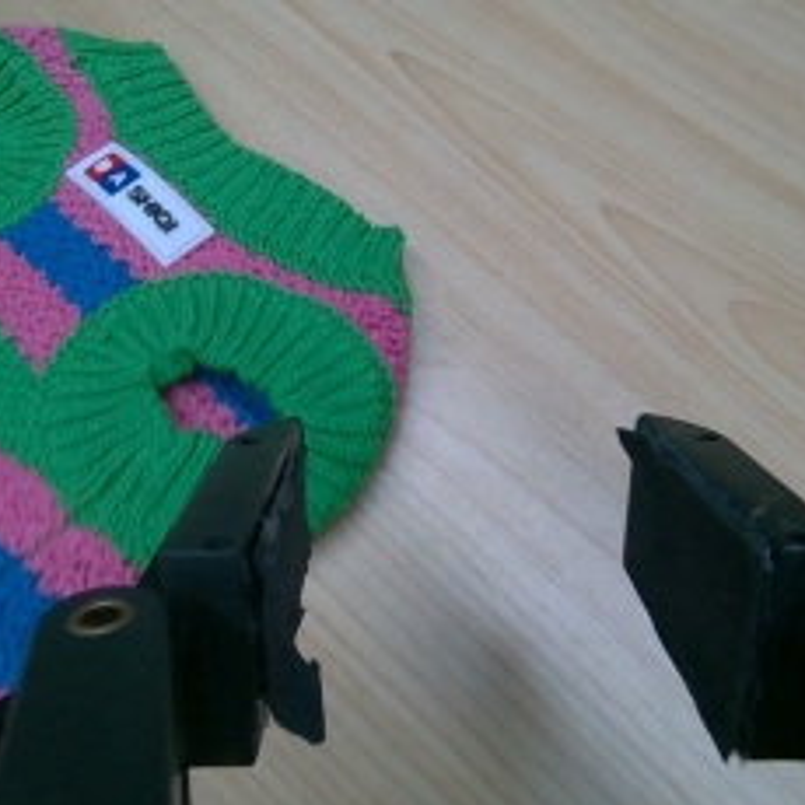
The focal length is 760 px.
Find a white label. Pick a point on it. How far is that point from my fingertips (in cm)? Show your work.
Where the fingertips would meet: pixel (464, 478), depth ≈ 11.2 cm
White label: pixel (110, 173), depth ≈ 17.5 cm
Forward = object depth - fingertip depth = 17.5 - 11.2 = 6.3 cm
Right of the fingertips ≈ -7.6 cm
Down from the fingertips ≈ -6.6 cm
Total distance = √(forward² + right² + down²) = √(6.3² + (-7.6)² + (-6.6)²) = 11.9 cm
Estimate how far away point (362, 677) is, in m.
0.13
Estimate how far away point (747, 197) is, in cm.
18.7
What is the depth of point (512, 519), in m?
0.15
